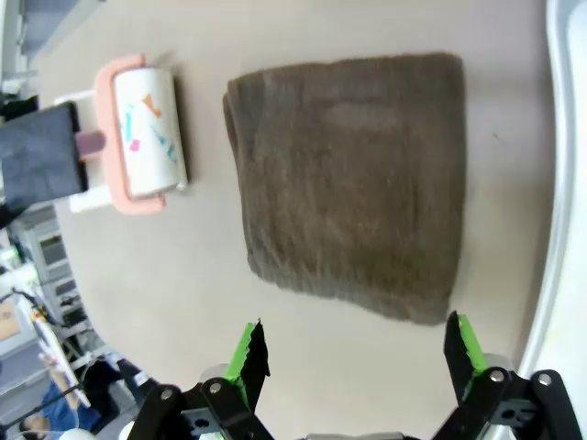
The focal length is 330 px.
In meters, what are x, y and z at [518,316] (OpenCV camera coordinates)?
(0.146, 0.055, 0.173)

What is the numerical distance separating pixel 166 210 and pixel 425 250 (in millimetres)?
257

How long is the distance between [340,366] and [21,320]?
2.893 metres

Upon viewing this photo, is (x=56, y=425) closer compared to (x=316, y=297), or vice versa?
(x=316, y=297)

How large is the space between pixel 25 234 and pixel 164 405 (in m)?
1.973

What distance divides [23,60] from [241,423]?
12.557 feet

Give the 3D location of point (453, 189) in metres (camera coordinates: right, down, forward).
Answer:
(0.092, -0.022, 0.170)

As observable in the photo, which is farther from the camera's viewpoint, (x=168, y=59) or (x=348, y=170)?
(x=168, y=59)

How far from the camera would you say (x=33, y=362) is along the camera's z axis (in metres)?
3.616

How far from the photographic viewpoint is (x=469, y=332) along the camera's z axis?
100 millimetres

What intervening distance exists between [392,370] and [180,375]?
0.339 meters

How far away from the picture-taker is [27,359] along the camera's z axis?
3616mm

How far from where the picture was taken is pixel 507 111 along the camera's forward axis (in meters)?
0.147

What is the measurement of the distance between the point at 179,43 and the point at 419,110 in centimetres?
21.9

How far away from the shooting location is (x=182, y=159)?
0.930 ft

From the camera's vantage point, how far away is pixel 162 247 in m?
0.360

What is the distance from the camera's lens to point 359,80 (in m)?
0.179

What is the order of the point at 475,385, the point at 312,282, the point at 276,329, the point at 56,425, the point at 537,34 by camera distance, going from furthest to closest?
1. the point at 56,425
2. the point at 276,329
3. the point at 312,282
4. the point at 537,34
5. the point at 475,385

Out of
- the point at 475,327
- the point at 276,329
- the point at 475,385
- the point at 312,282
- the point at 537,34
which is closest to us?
the point at 475,385

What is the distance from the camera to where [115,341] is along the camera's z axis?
0.578 metres

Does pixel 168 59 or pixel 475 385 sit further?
pixel 168 59

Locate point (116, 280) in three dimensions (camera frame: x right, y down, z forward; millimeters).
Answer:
(-268, 80, 470)

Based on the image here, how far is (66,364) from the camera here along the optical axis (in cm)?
160.2
